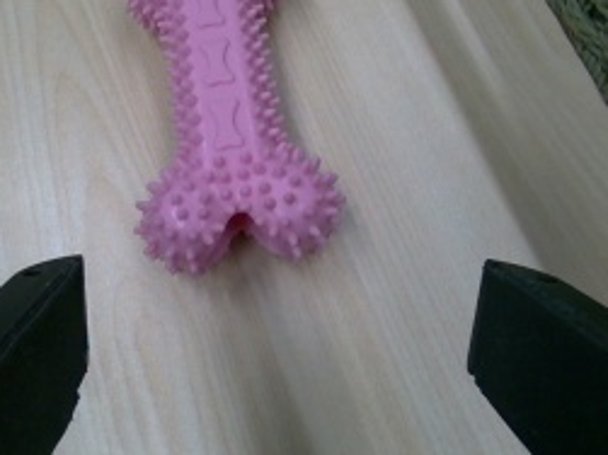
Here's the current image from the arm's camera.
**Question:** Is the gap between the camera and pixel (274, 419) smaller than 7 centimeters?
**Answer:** No

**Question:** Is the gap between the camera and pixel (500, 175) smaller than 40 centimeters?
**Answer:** Yes

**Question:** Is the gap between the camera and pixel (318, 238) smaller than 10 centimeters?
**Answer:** No

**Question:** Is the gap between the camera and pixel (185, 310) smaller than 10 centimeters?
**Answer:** No

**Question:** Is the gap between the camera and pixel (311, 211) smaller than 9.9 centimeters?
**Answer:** No

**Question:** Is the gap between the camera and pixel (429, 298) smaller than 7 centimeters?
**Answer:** No

